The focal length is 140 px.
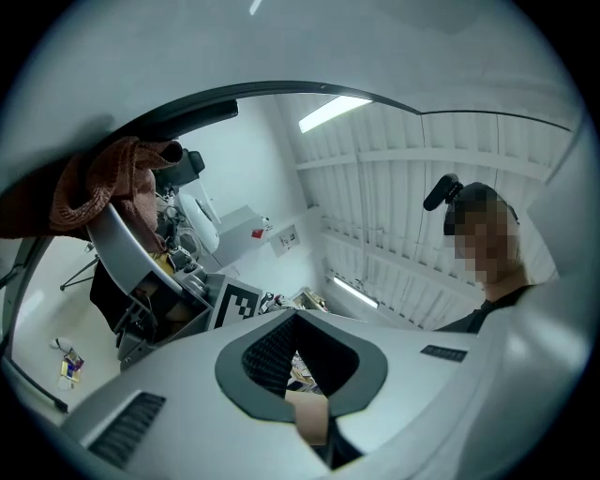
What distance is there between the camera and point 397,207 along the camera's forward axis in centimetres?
160.5

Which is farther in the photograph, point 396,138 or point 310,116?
point 310,116

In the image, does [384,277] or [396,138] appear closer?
[396,138]

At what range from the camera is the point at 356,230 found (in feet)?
8.056

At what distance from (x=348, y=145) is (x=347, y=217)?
4.111 ft

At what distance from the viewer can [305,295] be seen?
3.551 m

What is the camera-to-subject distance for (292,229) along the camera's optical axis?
280.6 centimetres

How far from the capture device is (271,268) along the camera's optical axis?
2817 millimetres

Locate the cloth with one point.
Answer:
[94,187]

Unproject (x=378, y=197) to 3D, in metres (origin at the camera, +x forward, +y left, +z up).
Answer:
(1.778, -1.133, 0.522)

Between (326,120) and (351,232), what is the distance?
191.6 centimetres

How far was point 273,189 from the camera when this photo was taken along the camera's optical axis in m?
2.590

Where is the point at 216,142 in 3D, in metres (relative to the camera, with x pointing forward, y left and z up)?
(1.819, 1.275, 1.467)

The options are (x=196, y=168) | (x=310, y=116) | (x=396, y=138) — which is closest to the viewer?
(x=396, y=138)

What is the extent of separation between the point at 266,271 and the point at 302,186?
193.7 cm

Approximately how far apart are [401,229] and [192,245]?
2257 mm

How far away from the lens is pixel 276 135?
2.291m

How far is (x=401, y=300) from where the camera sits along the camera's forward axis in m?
2.206
